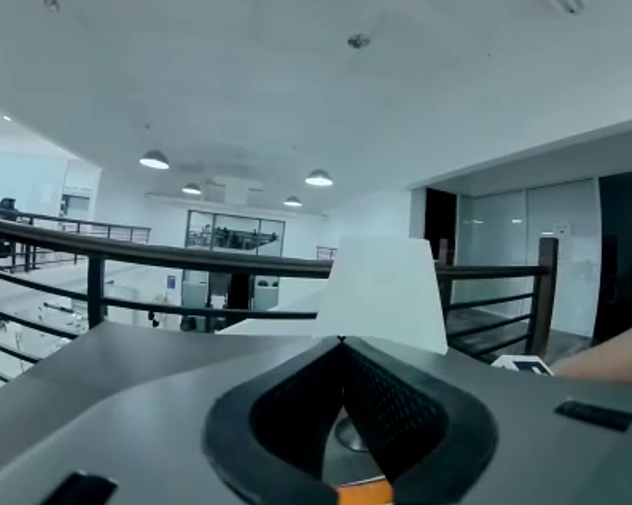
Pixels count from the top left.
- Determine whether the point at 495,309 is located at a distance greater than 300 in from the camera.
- No.
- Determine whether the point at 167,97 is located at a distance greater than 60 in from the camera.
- Yes.
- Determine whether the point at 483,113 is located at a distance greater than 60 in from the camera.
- Yes.
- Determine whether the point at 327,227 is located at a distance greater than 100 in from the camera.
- Yes.
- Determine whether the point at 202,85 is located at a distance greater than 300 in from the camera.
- No.
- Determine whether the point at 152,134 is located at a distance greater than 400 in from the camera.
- No.
